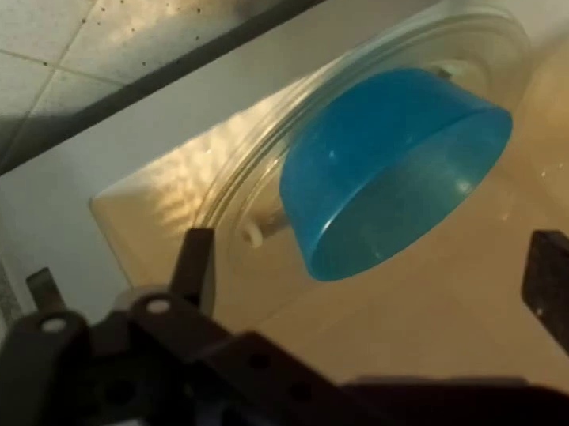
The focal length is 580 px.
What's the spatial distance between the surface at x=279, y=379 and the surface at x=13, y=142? 20.5 cm
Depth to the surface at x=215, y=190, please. 26.9 cm
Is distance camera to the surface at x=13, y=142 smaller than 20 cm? no
